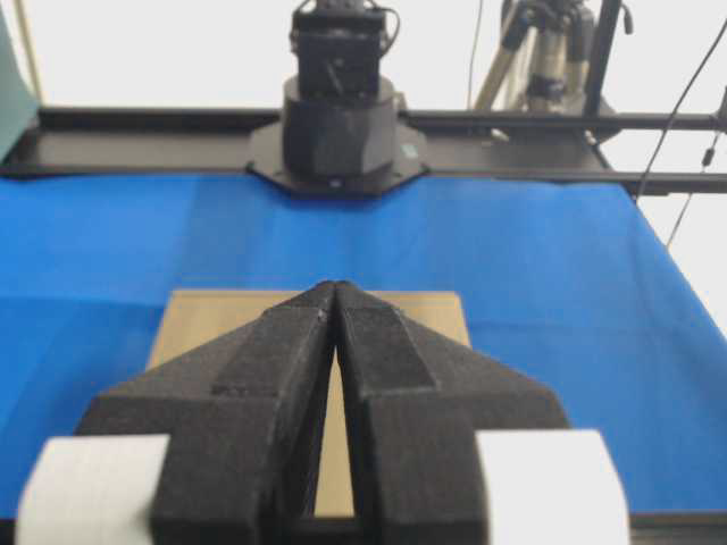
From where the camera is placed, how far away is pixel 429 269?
68.6 cm

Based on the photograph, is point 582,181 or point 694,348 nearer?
point 694,348

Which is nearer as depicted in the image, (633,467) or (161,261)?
(633,467)

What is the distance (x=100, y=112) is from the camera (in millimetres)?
968

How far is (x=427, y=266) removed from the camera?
0.692 m

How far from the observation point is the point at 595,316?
2.059ft

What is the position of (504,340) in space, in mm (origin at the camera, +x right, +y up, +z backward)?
(127, -59, -595)

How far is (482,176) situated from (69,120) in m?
0.551

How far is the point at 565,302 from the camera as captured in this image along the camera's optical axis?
644 mm

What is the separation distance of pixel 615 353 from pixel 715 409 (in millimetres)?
85

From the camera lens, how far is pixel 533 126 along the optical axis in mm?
993

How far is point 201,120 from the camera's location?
38.25 inches

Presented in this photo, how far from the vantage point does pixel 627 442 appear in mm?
499

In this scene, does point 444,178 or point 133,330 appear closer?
point 133,330

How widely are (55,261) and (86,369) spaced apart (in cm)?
17.8

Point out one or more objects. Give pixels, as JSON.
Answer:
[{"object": "box", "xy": [198, 311]}]

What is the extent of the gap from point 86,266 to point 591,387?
0.463 meters

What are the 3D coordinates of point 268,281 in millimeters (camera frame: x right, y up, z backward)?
(-75, -12, -664)
